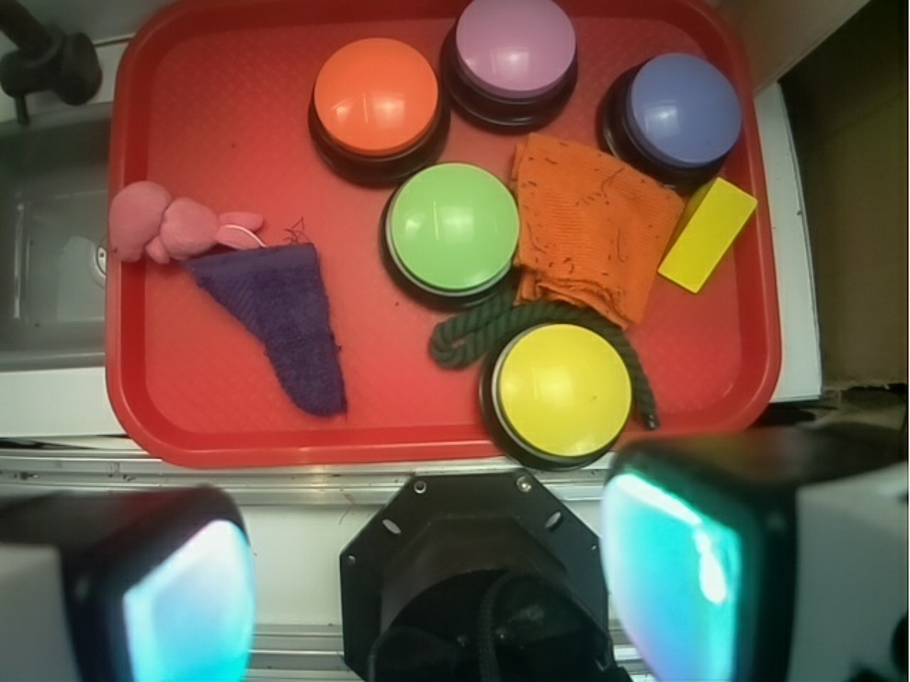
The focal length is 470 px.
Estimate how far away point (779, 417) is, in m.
0.30
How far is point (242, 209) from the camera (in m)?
0.29
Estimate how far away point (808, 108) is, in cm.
30.2
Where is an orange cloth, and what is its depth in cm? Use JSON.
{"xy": [586, 242], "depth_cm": 27.2}
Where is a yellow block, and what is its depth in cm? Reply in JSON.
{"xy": [710, 235], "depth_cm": 29.2}
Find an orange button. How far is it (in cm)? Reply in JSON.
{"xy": [377, 95], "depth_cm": 26.2}
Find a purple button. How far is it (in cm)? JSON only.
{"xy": [686, 112], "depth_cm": 27.7}
